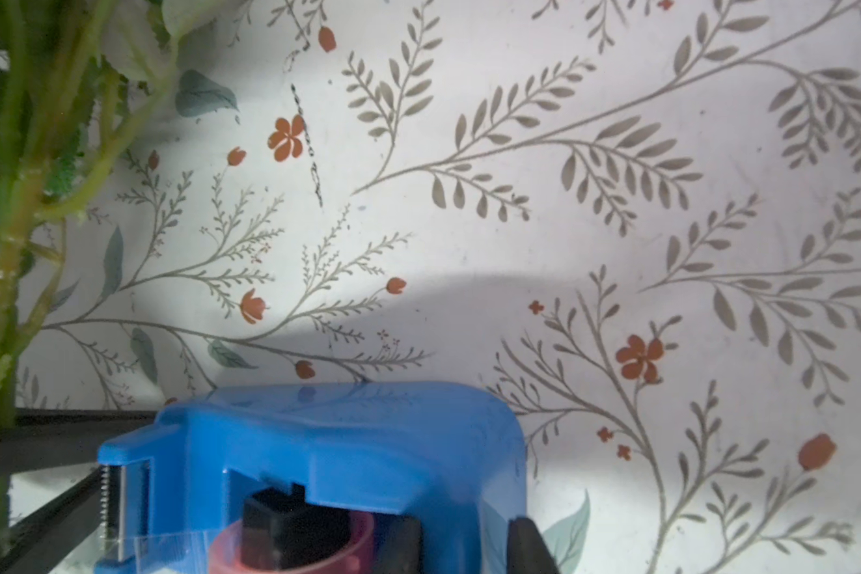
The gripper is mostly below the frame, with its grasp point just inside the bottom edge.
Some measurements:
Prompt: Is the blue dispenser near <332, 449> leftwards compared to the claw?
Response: yes

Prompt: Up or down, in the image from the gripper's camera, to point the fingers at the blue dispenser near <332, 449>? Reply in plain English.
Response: Up from the camera's view.

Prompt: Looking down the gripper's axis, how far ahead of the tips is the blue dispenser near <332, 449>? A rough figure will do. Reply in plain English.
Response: 0.01 m.

